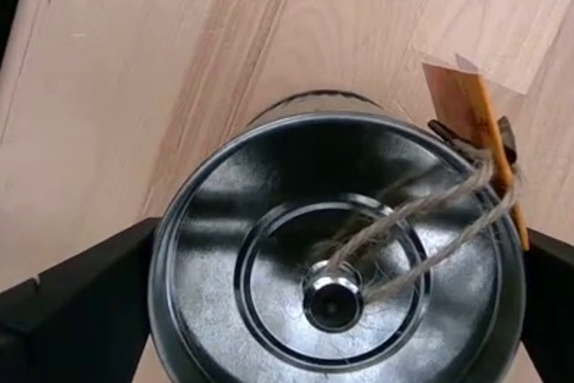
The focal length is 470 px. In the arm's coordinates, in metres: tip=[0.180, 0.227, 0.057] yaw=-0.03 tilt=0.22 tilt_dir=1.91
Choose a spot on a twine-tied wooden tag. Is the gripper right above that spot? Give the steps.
Twine-tied wooden tag: pixel (475, 134)
Spot straight below the gripper: (335, 243)
Error right in the picture ≈ 0.029 m
Error up in the picture ≈ 0.026 m
Picture right, in the arm's axes = (cos(yaw), sin(yaw)) = (cos(-0.03), sin(-0.03)) = (1.000, -0.030)
Picture up, in the arm's axes = (-sin(yaw), cos(yaw)) = (0.030, 1.000)
Move = error right * picture right + error up * picture up = 0.029 * (1.000, -0.030) + 0.026 * (0.030, 1.000) = (0.030, 0.025) m
Target = tip + move = (0.180, 0.227) + (0.030, 0.025) = (0.210, 0.252) m
Distance to move = sqrt(0.030^2 + 0.025^2) = 0.039 m
Lined up (within 0.02 m)? 0.039 >= 0.02, so no
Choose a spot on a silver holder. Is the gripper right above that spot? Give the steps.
Silver holder: pixel (334, 258)
Spot straight below the gripper: (335, 243)
Error right in the picture ≈ -0.001 m
Error up in the picture ≈ 0.006 m (as if seen from straight overhead; perspective puts the point's pixel below the landing spot)
Picture right, in the arm's axes = (cos(yaw), sin(yaw)) = (cos(-0.03), sin(-0.03)) = (1.000, -0.030)
Picture up, in the arm's axes = (-sin(yaw), cos(yaw)) = (0.030, 1.000)
Move = error right * picture right + error up * picture up = -0.001 * (1.000, -0.030) + 0.006 * (0.030, 1.000) = (-0.001, 0.006) m
Target = tip + move = (0.180, 0.227) + (-0.001, 0.006) = (0.179, 0.233) m
Distance to move = sqrt((-0.001)^2 + 0.006^2) = 0.006 m
Lined up (within 0.02 m)? 0.006 < 0.02, so yes
